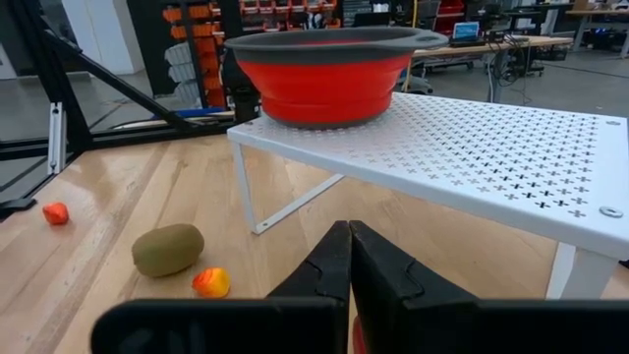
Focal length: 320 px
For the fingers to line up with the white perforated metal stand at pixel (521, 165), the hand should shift 5.2 inches to the right.
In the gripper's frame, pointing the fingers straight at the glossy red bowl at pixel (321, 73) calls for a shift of 0.3 inches to the left and 1.8 inches up.
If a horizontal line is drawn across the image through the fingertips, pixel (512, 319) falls below it.
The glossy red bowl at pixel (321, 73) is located 6.8 inches from the end effector's fingertips.
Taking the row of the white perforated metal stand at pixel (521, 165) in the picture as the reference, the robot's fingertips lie below it.
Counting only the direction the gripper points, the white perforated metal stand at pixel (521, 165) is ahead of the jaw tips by 4.5 inches.
